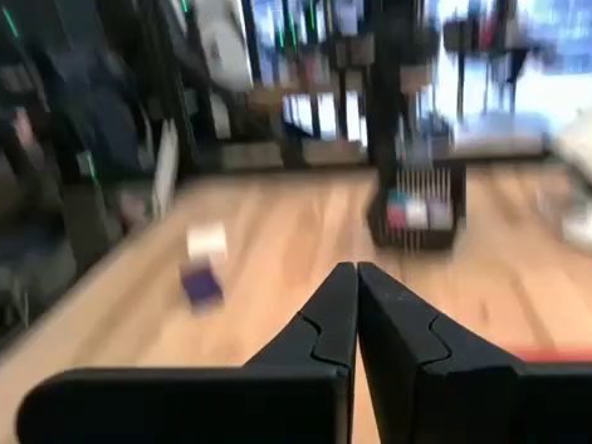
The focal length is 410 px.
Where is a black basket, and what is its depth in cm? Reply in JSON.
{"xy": [439, 179], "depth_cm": 57.3}
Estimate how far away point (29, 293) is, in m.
0.436
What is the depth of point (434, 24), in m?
0.483
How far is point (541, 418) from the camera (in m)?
0.036
